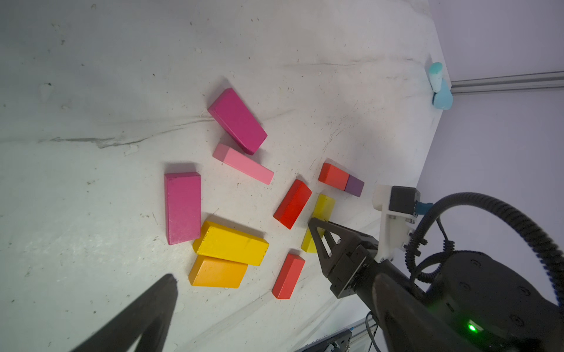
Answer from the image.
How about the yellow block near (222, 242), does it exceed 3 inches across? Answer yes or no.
No
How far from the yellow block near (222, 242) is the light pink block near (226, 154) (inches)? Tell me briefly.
About 3.6 inches apart.
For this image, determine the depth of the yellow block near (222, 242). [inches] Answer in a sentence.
The depth is 8.4 inches.
